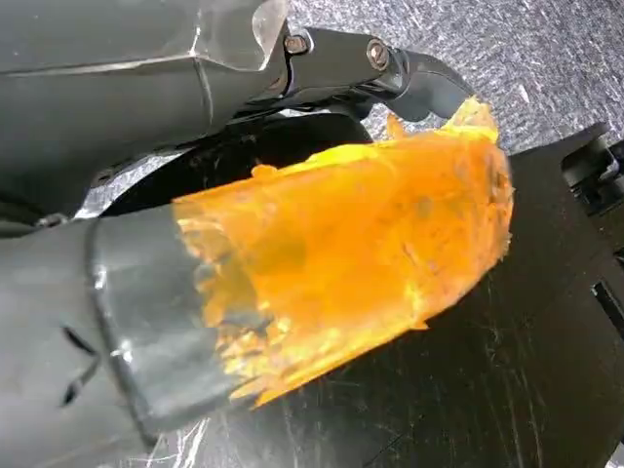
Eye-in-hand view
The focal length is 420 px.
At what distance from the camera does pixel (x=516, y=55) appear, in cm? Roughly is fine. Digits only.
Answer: 45
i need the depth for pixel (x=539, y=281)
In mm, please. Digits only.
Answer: 111
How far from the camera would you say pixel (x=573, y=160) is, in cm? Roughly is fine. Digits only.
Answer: 16
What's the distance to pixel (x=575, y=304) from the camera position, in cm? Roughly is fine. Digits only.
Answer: 11
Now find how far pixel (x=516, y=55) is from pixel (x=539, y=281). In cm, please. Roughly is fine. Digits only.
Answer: 44
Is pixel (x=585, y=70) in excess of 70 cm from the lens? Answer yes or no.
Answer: no
